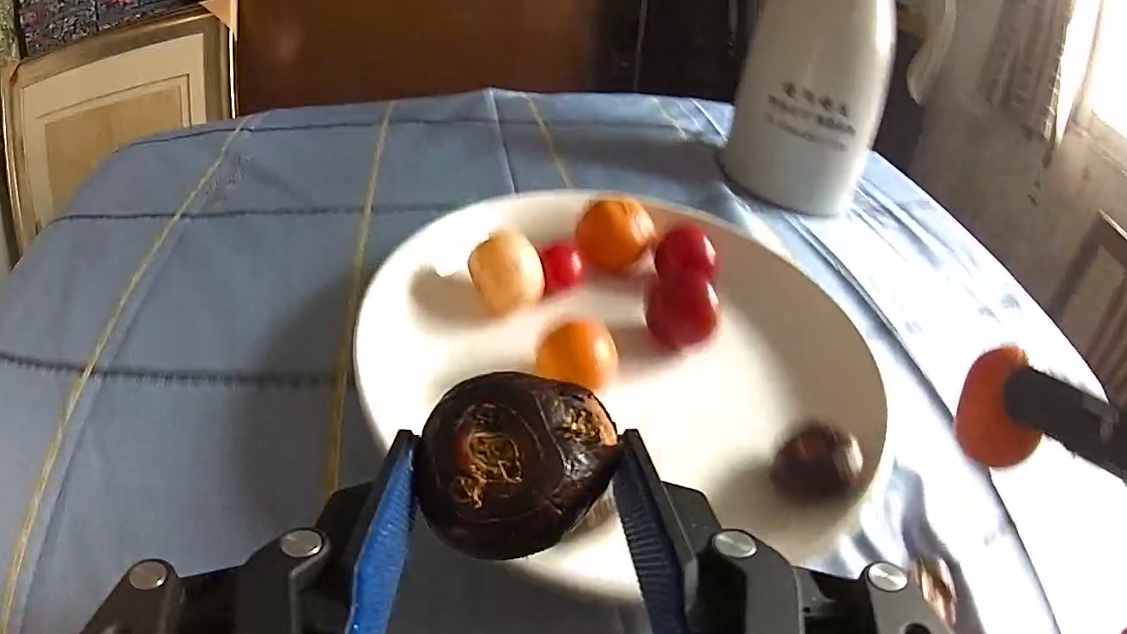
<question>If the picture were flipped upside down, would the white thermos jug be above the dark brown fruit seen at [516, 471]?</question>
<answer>no</answer>
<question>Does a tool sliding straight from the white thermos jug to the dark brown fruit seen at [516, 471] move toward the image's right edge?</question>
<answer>no</answer>
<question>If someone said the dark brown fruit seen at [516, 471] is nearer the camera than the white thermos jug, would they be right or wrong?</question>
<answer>right</answer>
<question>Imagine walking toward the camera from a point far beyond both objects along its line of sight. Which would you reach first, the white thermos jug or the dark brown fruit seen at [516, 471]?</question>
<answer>the white thermos jug</answer>
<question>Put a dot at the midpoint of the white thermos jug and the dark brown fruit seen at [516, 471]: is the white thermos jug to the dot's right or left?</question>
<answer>right</answer>
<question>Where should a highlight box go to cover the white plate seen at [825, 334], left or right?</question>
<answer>right</answer>
